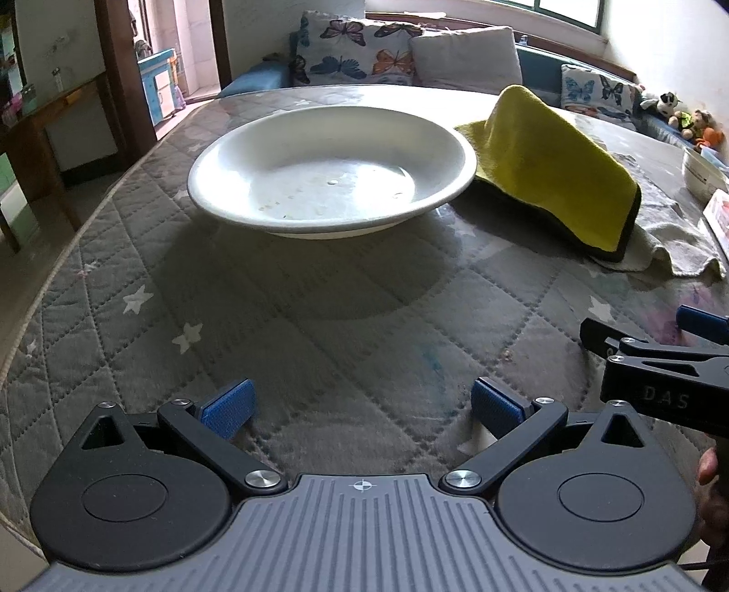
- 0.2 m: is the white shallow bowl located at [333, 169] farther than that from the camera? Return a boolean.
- True
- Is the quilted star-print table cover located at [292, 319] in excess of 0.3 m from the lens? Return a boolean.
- False
